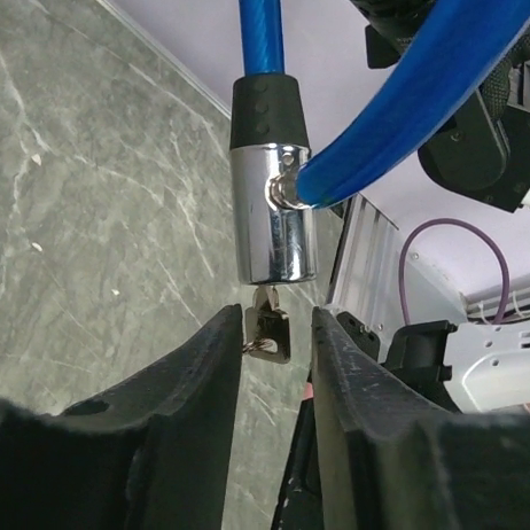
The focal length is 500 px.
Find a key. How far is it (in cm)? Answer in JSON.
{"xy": [266, 318], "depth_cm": 14.3}
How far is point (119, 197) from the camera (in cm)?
43.3
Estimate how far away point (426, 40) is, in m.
0.069
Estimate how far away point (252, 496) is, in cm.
42.2
